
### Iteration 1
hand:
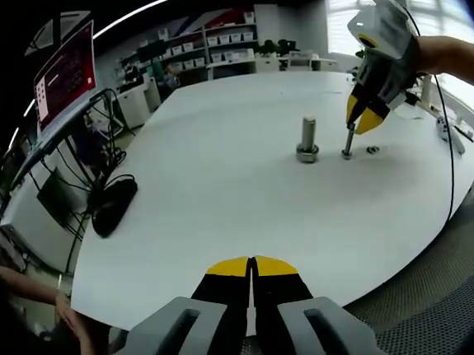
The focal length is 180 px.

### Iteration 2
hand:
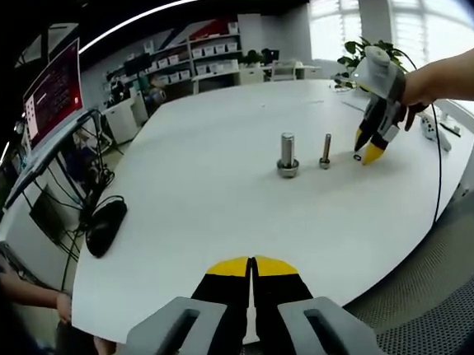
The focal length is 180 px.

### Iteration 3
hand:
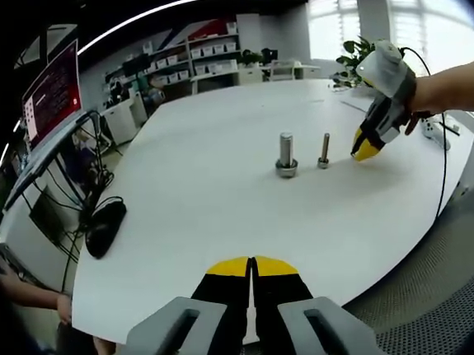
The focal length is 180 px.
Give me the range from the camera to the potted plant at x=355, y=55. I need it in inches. 24.9 inches
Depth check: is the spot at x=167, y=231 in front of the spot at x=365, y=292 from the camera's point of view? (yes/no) no
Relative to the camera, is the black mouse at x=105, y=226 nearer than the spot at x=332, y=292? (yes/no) no
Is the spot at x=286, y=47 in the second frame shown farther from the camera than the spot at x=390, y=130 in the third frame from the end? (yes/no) yes
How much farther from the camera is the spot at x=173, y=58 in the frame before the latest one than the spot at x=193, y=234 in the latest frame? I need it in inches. 155.3 inches
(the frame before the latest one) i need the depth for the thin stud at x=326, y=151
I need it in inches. 9.8 inches
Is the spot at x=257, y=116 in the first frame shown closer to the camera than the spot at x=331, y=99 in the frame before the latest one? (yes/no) yes
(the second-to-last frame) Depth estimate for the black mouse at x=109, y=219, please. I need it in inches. 8.9 inches
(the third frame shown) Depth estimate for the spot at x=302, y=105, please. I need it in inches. 21.6 inches
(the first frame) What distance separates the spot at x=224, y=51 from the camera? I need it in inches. 165.0 inches
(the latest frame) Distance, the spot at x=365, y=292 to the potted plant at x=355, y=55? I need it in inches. 43.8 inches
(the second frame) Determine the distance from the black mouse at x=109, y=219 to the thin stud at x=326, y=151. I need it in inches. 14.6 inches
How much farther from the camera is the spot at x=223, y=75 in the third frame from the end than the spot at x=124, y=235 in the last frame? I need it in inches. 143.3 inches
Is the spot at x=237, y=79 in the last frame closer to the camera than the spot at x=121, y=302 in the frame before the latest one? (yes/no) no
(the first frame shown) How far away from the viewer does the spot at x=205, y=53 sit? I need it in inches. 165.6 inches
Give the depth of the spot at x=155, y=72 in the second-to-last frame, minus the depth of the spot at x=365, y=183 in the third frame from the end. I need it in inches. 160.6 inches
